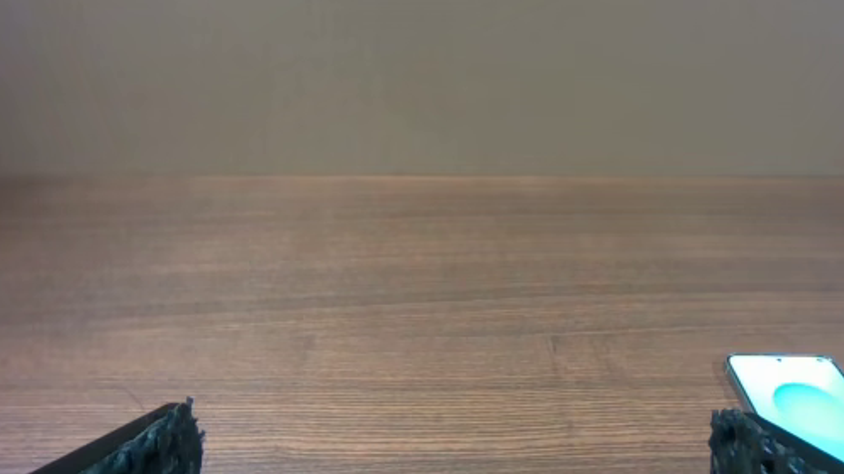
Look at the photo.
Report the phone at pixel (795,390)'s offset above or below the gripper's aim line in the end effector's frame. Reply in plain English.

It's 0.16 m down in the gripper's frame.

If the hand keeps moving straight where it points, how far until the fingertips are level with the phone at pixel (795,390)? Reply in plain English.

0.19 m ahead.

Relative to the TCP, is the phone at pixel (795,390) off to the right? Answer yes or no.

yes

